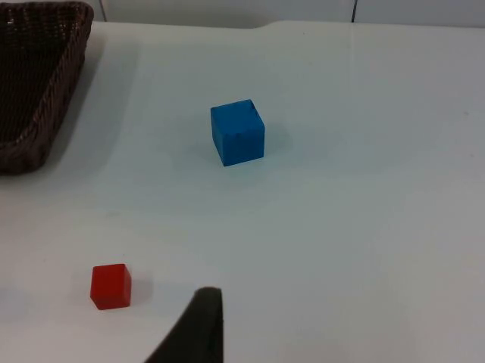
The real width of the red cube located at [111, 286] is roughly 0.04 meters.
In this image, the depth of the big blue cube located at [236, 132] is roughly 0.49 meters.
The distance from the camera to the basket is 0.63 meters.
